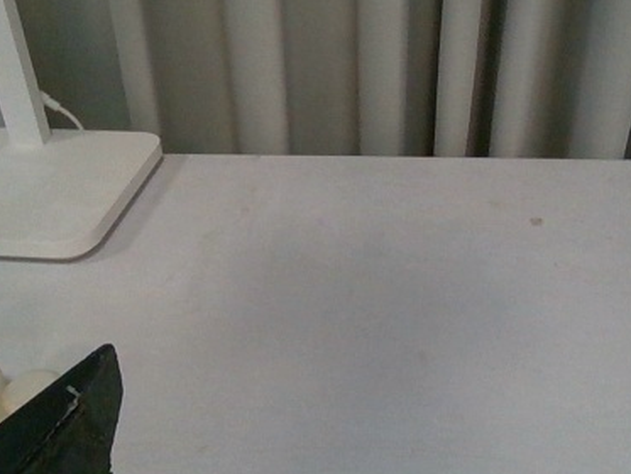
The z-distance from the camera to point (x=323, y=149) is 59.9 centimeters.
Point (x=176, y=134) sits 60.1 centimeters from the camera.
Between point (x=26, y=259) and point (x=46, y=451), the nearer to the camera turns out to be point (x=46, y=451).
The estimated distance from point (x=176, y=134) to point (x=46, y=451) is 54.3 centimeters.
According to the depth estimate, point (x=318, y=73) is 55.8 centimeters from the camera.
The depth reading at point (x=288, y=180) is 52.0 centimeters.
